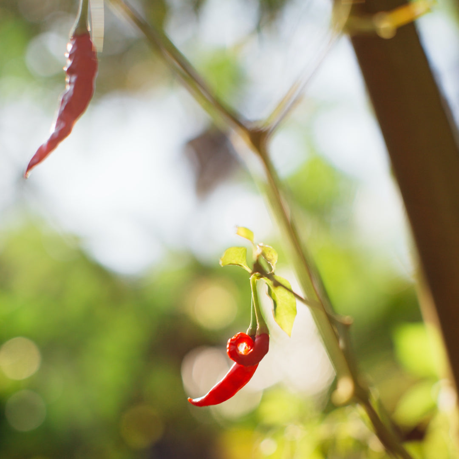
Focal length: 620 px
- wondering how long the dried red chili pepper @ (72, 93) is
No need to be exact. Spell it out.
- Six centimetres
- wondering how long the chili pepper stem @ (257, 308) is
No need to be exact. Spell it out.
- Two centimetres
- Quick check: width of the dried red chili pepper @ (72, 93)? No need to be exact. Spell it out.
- One centimetre
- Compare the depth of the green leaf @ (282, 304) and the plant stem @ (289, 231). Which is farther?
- The plant stem
